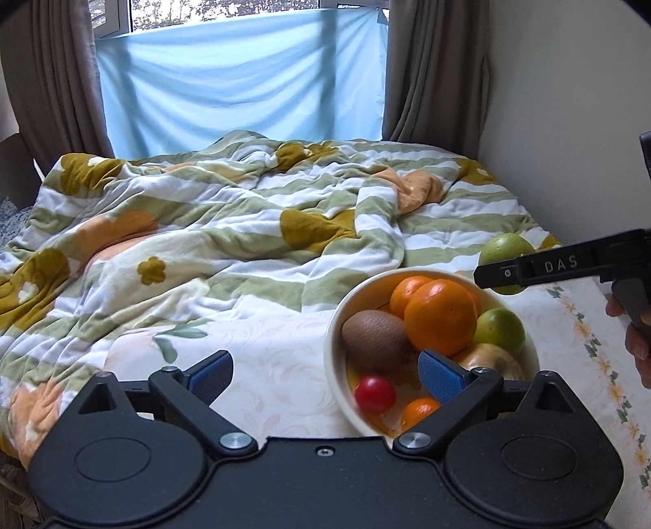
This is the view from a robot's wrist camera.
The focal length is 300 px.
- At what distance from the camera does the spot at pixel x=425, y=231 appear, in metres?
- 0.729 m
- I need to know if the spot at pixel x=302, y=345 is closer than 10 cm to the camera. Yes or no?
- No
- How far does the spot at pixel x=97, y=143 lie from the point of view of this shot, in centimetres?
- 92.0 cm
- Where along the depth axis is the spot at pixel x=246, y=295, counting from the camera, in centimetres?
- 54.3 cm
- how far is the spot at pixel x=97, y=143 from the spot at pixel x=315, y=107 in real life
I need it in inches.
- 39.2 in
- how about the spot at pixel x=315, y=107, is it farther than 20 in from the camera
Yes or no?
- Yes
